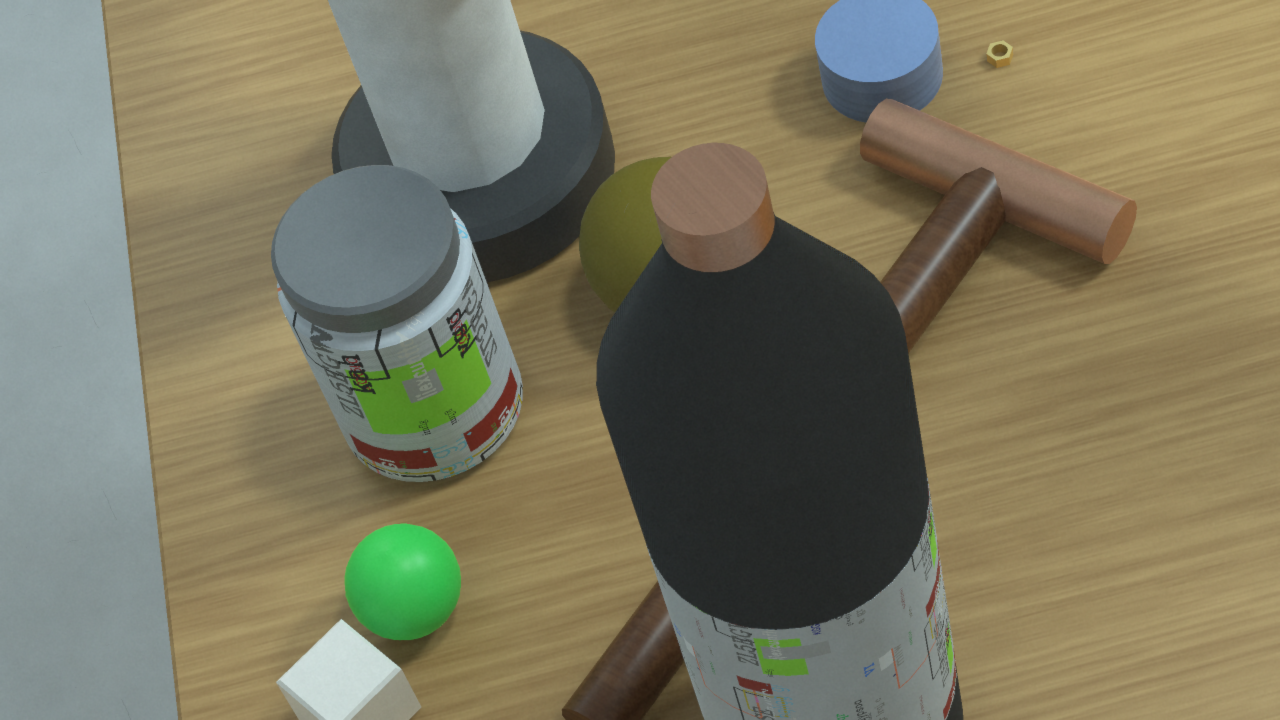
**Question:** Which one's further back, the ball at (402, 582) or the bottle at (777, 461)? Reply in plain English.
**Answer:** My answer is the ball.

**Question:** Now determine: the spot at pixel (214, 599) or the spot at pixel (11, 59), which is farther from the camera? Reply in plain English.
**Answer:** The spot at pixel (11, 59) is deeper.

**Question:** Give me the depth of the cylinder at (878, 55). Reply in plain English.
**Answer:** 41.7 inches or so.

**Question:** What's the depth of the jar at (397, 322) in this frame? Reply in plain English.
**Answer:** Maybe 36.5 inches.

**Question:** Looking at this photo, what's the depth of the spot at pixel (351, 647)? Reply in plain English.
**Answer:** Depth: 36.9 inches.

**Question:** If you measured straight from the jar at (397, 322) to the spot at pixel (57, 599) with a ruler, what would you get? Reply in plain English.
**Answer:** About 48.7 inches.

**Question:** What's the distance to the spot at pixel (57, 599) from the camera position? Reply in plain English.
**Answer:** Somewhere near 82.2 inches.

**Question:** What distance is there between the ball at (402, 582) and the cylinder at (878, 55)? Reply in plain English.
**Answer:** Best guess: 11.7 inches.

